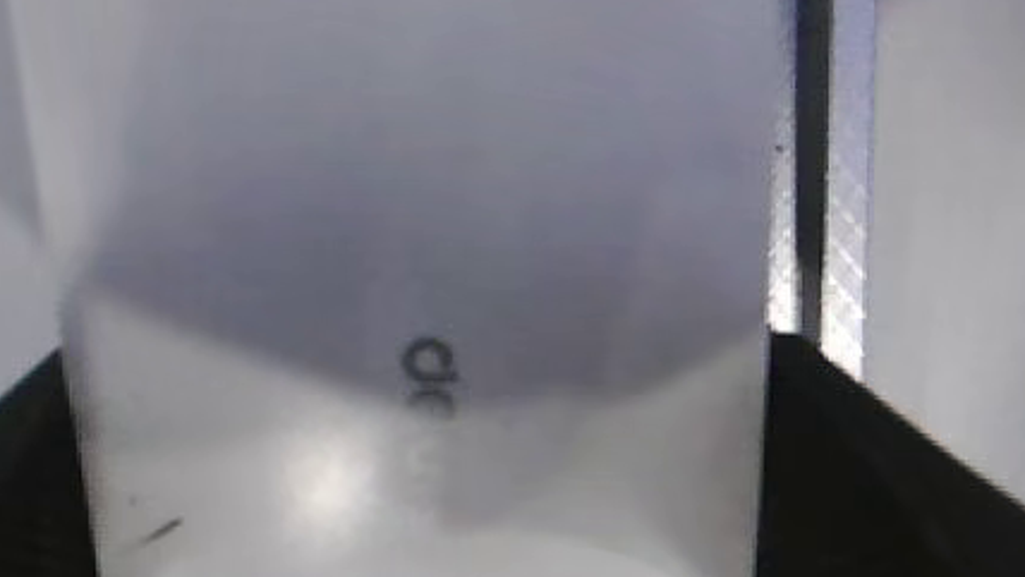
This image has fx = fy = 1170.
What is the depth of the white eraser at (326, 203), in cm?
9.6
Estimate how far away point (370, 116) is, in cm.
9.3
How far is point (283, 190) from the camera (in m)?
0.09
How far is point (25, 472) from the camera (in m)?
0.09
